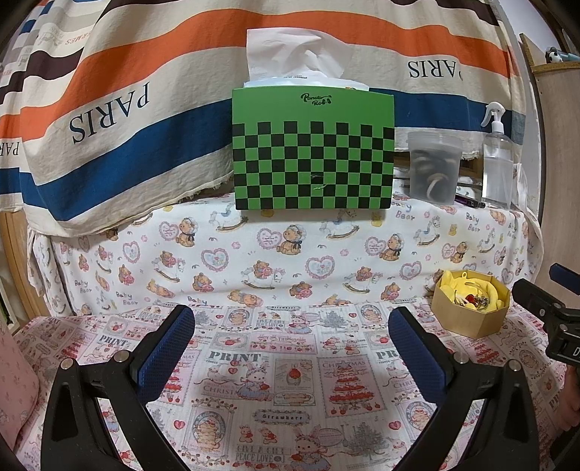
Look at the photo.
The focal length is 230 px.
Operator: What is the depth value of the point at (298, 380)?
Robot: 18.1 centimetres
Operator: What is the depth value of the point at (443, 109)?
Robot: 28.8 centimetres
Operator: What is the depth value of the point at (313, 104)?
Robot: 20.3 centimetres
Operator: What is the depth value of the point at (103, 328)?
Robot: 22.4 centimetres
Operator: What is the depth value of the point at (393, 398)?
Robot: 15.1 centimetres
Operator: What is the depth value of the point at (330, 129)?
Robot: 21.3 centimetres
